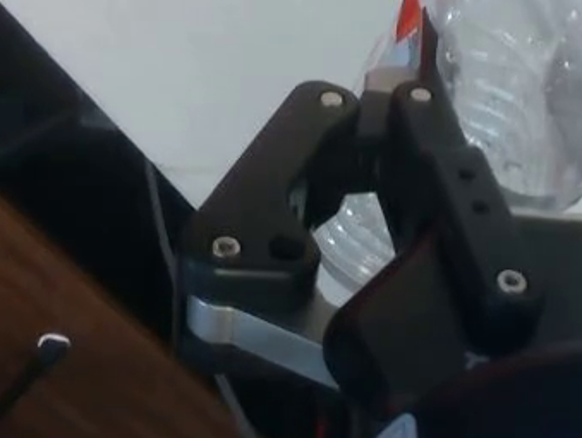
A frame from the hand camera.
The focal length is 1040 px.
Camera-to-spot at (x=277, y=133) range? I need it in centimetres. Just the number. 17.7
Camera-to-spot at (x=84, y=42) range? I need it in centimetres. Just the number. 73.0
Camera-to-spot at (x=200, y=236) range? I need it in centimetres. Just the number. 15.6
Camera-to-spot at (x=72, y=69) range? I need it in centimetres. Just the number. 75.4
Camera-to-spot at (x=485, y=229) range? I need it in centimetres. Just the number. 14.6
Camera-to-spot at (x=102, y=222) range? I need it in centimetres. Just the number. 185.6
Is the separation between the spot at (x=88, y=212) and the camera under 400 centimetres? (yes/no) yes
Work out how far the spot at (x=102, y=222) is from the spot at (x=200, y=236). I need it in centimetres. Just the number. 172.9
